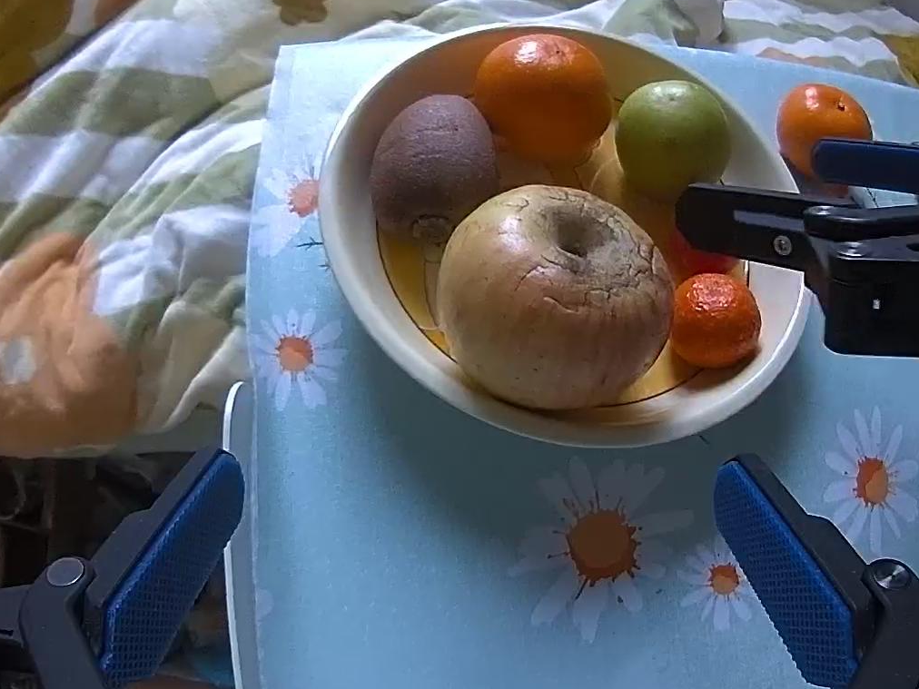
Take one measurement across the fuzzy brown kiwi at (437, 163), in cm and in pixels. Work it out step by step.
Real span ≈ 5.8 cm
Opposite edges: (378, 229), (482, 115)
Apparent span = sqrt((482 - 378)^2 + (229 - 115)^2) = 154 px
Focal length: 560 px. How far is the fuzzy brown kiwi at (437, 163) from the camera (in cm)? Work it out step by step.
Distance = focal length * real span / apparent span = 560 * 5.8 / 154 = 21.1 cm
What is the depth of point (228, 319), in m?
0.389
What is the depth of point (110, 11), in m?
0.495
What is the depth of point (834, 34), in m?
0.648
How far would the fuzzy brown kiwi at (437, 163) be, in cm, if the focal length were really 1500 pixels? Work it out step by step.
Distance = focal length * real span / apparent span = 1500 * 5.8 / 154 = 56.5 cm
